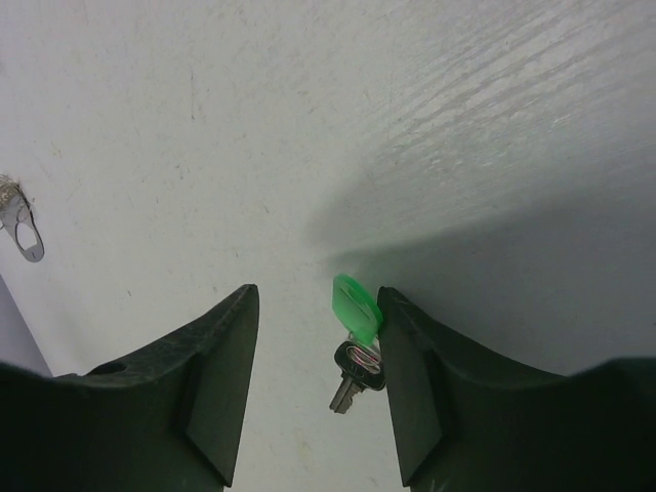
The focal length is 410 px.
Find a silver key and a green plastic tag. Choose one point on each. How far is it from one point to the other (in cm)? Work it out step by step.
Silver key: pixel (342, 400), depth ≈ 18.9 cm
Green plastic tag: pixel (356, 310), depth ≈ 13.5 cm
Offset across the image ≈ 5.1 cm
Depth offset = 18.9 − 13.5 = 5.4 cm
Total distance = √(offset across the image² + depth offset²) = √(5.1² + 5.4²) = 7.4 cm
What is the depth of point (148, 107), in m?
0.214
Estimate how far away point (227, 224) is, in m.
0.203
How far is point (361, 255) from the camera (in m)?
0.154
